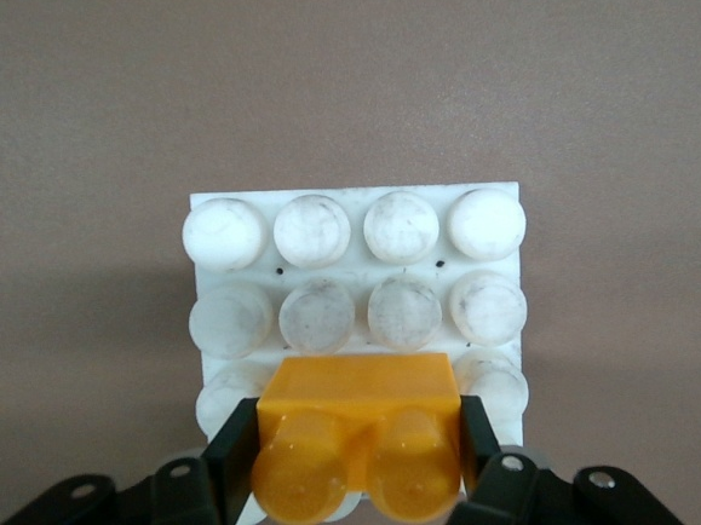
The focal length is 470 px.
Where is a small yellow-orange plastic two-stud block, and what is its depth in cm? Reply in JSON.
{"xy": [358, 433], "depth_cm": 13.7}
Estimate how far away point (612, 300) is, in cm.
19.6
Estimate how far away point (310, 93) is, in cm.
18.4
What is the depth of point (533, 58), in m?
0.187
